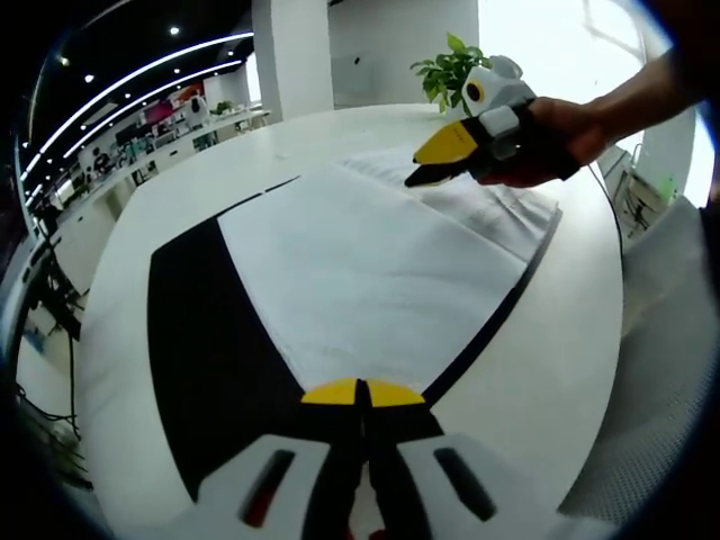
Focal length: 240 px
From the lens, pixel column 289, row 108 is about 85.8 inches away.
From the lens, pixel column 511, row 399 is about 4.1 inches away.
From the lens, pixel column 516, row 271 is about 6.5 inches away.
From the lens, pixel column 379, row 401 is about 3.3 inches away.
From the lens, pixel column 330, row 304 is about 6.3 inches away.
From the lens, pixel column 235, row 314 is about 6.2 inches away.
